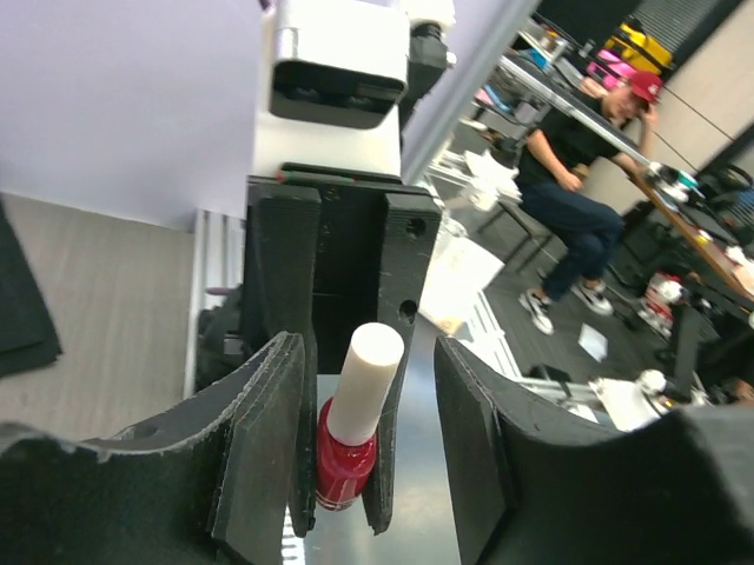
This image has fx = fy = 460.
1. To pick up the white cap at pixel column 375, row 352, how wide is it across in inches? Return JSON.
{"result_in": 0.5}
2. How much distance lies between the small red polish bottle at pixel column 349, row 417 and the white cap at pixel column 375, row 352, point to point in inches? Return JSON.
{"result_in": 1.1}
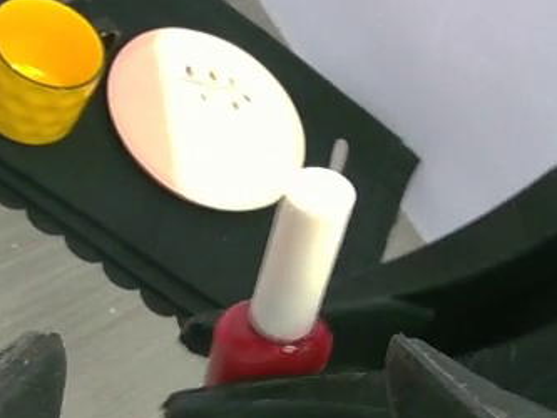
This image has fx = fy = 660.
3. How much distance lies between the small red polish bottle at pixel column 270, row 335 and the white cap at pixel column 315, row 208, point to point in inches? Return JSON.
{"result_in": 1.7}
